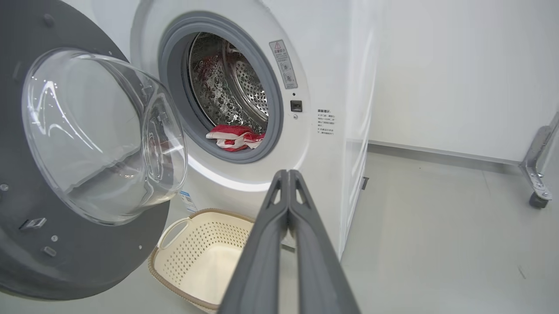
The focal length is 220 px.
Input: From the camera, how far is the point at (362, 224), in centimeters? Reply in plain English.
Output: The point at (362, 224) appears at a camera distance of 73.1 cm.
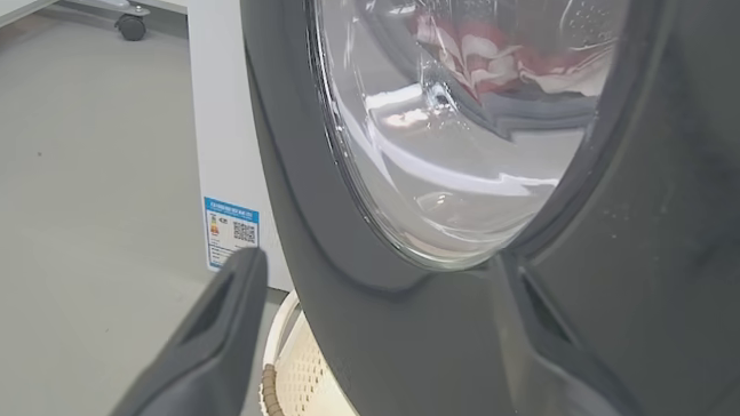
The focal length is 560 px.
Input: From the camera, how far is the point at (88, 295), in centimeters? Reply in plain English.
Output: The point at (88, 295) appears at a camera distance of 68.7 cm.
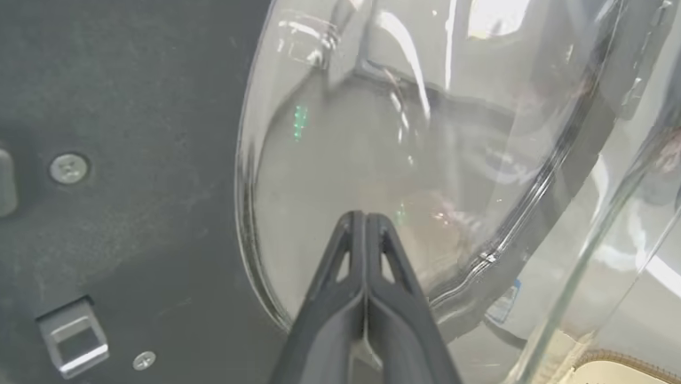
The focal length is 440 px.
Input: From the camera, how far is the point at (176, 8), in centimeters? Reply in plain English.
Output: The point at (176, 8) appears at a camera distance of 10.4 cm.
